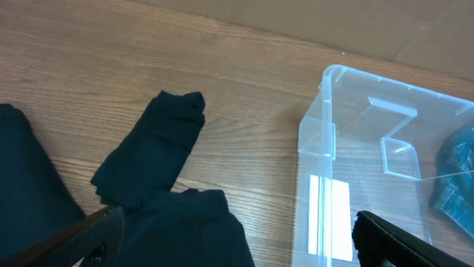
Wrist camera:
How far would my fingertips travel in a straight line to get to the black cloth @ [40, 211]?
I'd put it at 12.0 inches.
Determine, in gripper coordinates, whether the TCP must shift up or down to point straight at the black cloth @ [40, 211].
Move the gripper down.
